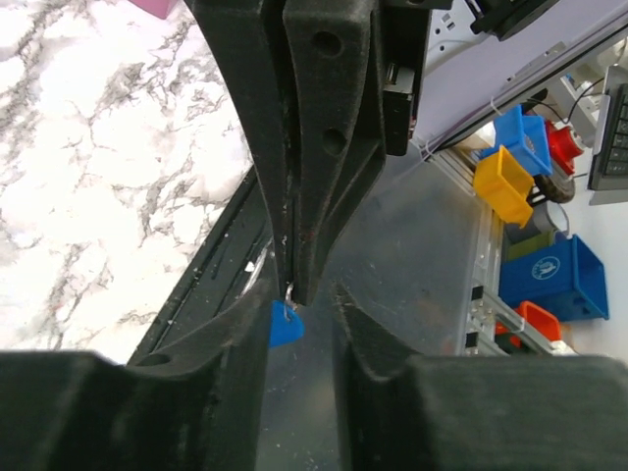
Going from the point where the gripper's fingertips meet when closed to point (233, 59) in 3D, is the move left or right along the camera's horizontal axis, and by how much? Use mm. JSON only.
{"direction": "left", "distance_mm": 18}

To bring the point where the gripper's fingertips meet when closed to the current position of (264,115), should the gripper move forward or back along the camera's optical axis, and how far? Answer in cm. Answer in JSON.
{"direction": "back", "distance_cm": 2.3}

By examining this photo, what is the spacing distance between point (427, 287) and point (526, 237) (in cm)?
224.5

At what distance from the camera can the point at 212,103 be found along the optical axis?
0.595 metres

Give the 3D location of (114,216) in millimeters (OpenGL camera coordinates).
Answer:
(-243, 29, -459)

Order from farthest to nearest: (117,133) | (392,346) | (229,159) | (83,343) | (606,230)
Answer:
1. (606,230)
2. (229,159)
3. (117,133)
4. (83,343)
5. (392,346)

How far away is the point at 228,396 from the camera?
7.6 cm

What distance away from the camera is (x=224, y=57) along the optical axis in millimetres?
112

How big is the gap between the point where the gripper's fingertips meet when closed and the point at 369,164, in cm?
6.8

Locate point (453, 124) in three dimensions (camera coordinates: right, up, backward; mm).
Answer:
(296, 250, -825)

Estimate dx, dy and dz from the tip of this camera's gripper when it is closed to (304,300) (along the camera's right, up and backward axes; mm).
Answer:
(1, -8, -20)

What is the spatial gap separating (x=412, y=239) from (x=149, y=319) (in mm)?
506

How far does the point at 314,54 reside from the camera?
0.336ft

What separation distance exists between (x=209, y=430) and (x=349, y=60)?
0.301ft

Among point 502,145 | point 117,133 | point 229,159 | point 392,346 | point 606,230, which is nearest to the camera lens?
point 392,346

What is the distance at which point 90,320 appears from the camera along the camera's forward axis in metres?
0.411

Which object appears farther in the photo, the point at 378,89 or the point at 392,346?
the point at 378,89

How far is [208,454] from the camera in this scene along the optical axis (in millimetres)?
69

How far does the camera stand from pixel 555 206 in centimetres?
259.2

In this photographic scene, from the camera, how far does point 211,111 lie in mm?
589

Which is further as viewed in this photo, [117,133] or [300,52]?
[117,133]

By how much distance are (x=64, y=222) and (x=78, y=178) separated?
5.8cm

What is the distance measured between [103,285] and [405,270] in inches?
19.72

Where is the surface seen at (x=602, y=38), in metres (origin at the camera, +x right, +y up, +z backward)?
(0.455, 0.320, -0.604)

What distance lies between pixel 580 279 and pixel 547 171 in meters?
1.483

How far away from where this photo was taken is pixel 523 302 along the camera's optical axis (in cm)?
177.6

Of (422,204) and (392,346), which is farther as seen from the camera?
(422,204)
